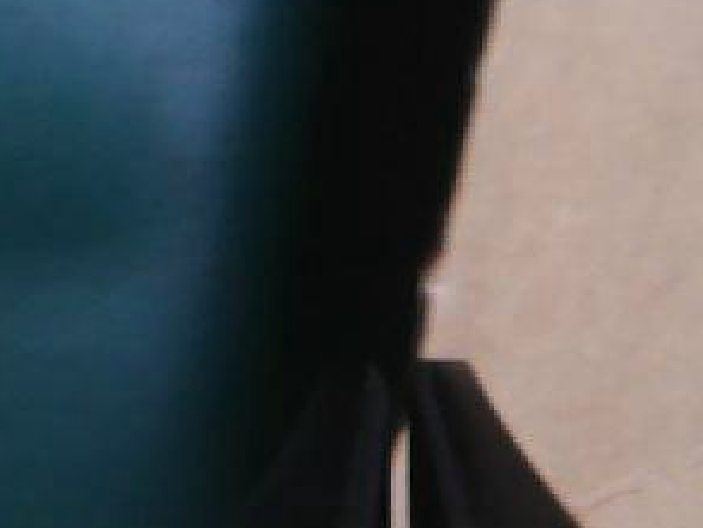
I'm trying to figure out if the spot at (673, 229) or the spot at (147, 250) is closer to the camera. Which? spot at (147, 250)
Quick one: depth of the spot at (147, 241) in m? 0.167
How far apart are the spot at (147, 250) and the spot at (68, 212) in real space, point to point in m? 0.013
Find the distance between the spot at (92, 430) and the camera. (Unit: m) 0.173
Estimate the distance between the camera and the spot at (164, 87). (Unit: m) 0.160
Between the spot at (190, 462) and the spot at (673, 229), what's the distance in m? 0.089
